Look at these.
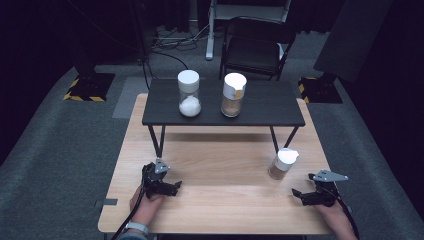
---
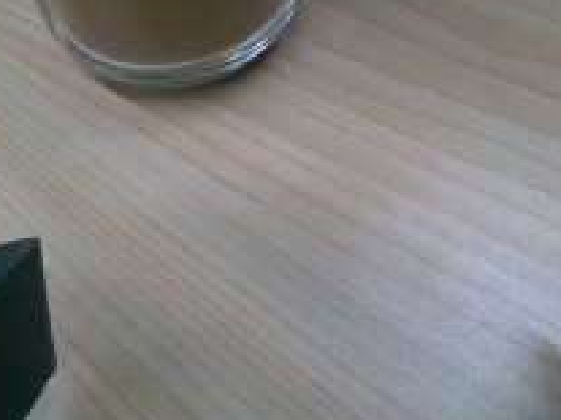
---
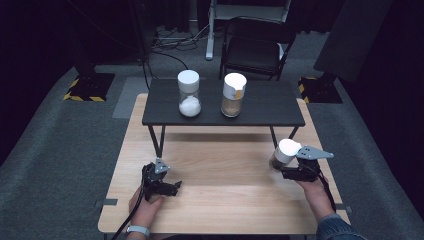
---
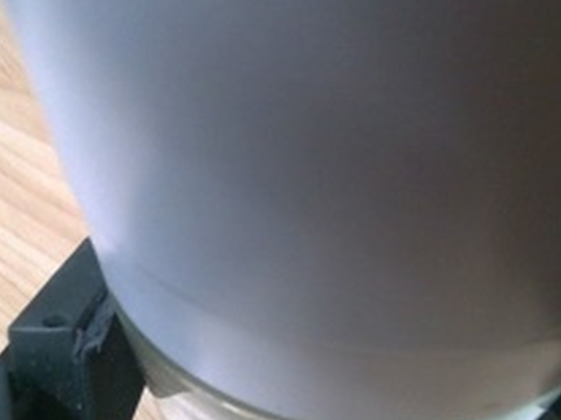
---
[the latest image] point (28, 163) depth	26.9 centimeters.
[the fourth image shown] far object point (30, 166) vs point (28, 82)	Point (28, 82).
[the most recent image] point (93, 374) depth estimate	7.3 centimeters.
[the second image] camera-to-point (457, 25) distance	17.9 centimeters.
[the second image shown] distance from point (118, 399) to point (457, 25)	14.1 centimeters.
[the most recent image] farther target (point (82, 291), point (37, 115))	Point (37, 115).
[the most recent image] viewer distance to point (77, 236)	24.1 centimeters.
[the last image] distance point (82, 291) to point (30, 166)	21.0 centimeters.
